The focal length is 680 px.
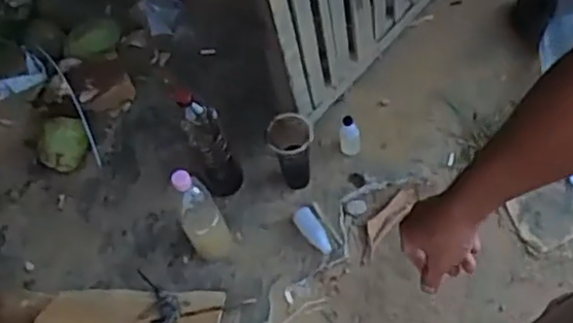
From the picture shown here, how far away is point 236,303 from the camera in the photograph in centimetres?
130.6

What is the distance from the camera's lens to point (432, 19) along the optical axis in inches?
63.35

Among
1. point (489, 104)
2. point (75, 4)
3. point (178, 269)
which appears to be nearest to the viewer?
point (178, 269)

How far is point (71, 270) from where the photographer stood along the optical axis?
1396 millimetres

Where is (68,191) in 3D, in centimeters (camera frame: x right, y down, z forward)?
(-47.1, 6.5, 147.4)

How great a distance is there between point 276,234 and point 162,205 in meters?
0.268

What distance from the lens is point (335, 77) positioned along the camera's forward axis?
1.397 m

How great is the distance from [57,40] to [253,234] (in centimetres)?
68.0

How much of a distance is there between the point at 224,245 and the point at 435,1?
765mm

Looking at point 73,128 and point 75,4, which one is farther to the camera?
point 75,4

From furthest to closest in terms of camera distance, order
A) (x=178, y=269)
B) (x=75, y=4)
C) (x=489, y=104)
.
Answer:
(x=75, y=4), (x=489, y=104), (x=178, y=269)

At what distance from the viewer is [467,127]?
1484 millimetres

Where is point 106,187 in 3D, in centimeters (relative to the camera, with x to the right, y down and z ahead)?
(-39.6, 5.7, 150.0)

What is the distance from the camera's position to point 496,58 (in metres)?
1.601

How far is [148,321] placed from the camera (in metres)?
1.305

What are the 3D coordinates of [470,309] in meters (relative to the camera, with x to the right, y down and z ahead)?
(0.361, 0.289, 1.330)

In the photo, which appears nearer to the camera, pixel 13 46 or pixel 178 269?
pixel 178 269

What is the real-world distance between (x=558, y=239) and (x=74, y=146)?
1.044 metres

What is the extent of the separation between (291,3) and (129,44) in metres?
0.651

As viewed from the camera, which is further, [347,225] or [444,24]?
[444,24]

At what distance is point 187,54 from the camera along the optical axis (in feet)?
5.534

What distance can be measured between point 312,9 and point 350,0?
0.527 ft

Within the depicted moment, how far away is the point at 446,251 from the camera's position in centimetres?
69.0
